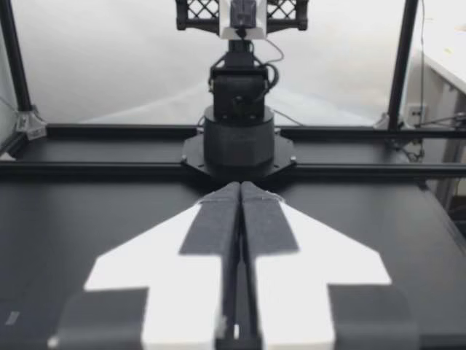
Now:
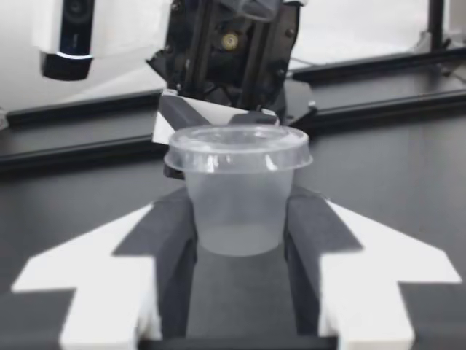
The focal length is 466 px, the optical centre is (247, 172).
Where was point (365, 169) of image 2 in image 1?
[327, 213]
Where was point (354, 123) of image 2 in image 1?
[323, 177]
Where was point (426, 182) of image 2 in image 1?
[367, 228]
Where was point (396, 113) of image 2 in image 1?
[355, 174]
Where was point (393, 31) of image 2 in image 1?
[364, 106]
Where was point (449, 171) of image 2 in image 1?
[384, 222]
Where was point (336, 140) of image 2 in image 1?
[309, 188]
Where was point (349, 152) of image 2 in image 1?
[317, 199]
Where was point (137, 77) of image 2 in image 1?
[152, 110]
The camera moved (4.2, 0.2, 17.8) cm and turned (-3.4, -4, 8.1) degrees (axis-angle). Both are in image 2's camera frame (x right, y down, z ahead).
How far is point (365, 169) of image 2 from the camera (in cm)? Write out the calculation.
Same point in image 1: (327, 213)
Lens distortion: small
Without the rotation = (327, 213) rotated by (3.4, 4, -8.1) degrees = (364, 172)
Parallax in y = 172 - 169 = 3 px, too small to triangulate
Depth ~ 47.2 cm
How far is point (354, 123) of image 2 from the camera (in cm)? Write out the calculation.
Same point in image 1: (323, 177)
Lens distortion: small
Without the rotation = (323, 177) rotated by (3.4, 4, -8.1) degrees = (355, 136)
Parallax in y = 136 - 123 = 13 px
Pixels from centre = 136 - 172 = -36 px
Depth = (focal length * move down - pixels from centre * move ahead) / parallax = (466 * 0.2 - (-36) * 17.8) / 13 = (93.2 - (-640.8)) / 13 = 734 / 13 = 56.5 cm
